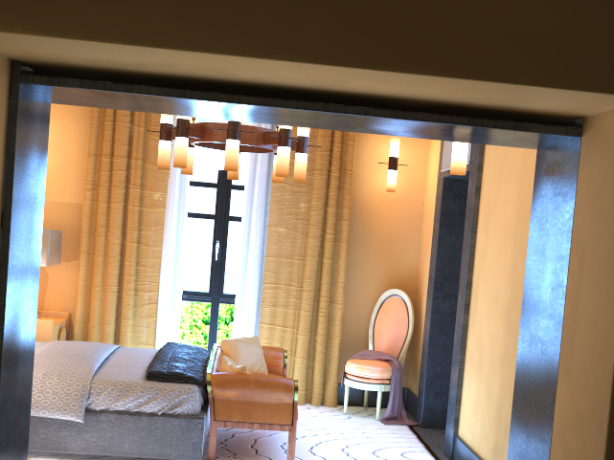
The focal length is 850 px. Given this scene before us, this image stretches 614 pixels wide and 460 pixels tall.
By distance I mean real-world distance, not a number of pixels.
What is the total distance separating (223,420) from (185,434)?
11.8 inches

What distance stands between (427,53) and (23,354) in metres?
2.30

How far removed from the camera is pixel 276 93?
387cm

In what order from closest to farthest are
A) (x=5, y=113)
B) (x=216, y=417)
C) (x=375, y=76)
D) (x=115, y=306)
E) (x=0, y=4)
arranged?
(x=0, y=4) → (x=375, y=76) → (x=5, y=113) → (x=216, y=417) → (x=115, y=306)

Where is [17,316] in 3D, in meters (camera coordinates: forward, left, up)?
(3.82, 1.30, -0.39)

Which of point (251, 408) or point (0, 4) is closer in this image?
point (0, 4)

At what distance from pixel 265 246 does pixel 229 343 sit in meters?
1.32

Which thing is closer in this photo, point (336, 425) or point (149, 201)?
point (336, 425)

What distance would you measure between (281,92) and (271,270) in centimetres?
409

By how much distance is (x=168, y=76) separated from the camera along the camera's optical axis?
3693 millimetres

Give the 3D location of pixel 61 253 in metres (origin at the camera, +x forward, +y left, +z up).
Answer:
(7.81, 2.24, -0.22)

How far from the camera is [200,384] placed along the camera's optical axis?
5.58 m

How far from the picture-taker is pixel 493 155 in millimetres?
5931

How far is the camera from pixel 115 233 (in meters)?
7.62

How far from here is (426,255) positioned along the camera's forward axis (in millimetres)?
7778

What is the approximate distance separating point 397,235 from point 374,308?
73 cm

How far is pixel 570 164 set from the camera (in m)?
3.90

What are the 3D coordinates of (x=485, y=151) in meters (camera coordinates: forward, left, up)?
(6.16, -1.29, 0.56)

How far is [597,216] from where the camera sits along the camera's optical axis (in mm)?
3542

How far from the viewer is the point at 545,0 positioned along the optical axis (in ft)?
10.6

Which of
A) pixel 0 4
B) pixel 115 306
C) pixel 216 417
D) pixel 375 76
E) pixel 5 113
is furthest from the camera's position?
pixel 115 306

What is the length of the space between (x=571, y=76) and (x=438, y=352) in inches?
171
